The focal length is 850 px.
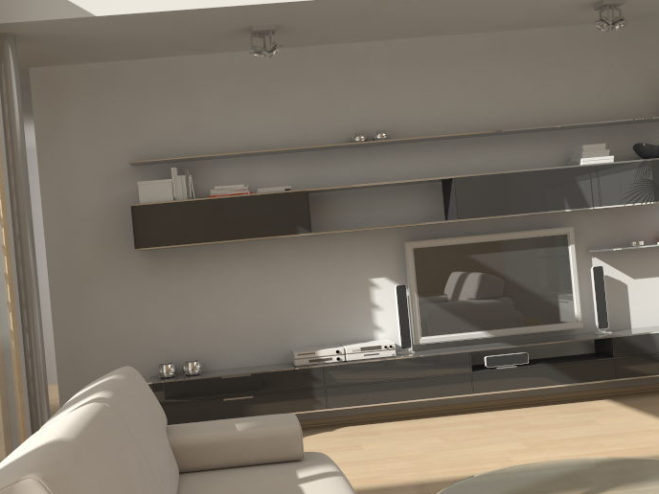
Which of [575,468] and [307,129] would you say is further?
[307,129]

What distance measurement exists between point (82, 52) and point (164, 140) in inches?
32.0

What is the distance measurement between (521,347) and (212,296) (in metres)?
2.26

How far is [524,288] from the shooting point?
20.2ft

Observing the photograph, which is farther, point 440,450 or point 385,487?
point 440,450

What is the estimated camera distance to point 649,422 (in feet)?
17.5

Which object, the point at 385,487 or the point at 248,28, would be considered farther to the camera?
the point at 248,28

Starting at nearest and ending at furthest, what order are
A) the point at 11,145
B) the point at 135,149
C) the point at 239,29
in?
the point at 11,145
the point at 239,29
the point at 135,149

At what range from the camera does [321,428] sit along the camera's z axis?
5925 mm

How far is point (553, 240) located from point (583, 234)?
0.28m

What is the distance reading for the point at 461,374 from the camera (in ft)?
19.3

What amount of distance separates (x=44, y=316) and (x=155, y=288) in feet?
13.5

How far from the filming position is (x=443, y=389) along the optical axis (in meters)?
5.87

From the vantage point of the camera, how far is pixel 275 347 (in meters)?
6.03

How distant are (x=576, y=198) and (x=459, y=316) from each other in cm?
114

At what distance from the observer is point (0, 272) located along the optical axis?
14.5 ft

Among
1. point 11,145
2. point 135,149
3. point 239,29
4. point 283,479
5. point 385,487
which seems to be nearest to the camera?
point 283,479

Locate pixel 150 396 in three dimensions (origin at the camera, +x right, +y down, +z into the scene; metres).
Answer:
(-0.69, 0.58, 3.24)

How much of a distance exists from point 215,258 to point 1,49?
1997mm

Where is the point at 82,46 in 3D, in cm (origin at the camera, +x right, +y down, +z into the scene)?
(-160, -130, 544)

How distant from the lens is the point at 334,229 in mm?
6093

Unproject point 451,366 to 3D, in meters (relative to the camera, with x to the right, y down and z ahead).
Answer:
(0.83, 0.82, 5.88)

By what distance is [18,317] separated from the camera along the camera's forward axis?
470cm
